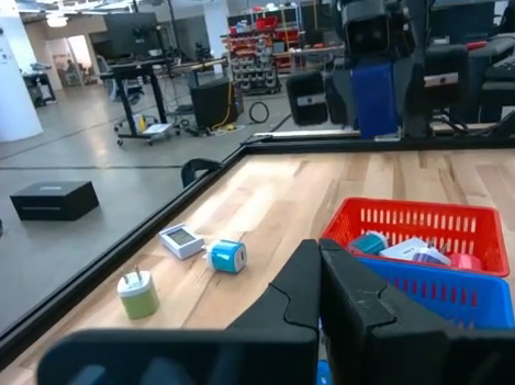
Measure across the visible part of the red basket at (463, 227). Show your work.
Actual size ≈ 15.5 cm
Edges: (336, 211), (505, 244)
Apparent size = √((505 − 336)² + (244 − 211)²) = 172 px
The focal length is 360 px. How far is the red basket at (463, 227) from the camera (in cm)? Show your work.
Distance from the camera = focal length × actual size / apparent size = 360 × 15.5 / 172 = 32.4 cm
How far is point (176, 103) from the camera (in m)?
4.944
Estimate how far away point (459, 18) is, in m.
1.103
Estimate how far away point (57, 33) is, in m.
5.127
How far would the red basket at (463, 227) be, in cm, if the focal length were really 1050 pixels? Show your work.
Distance from the camera = focal length × actual size / apparent size = 1050 × 15.5 / 172 = 94.6 cm
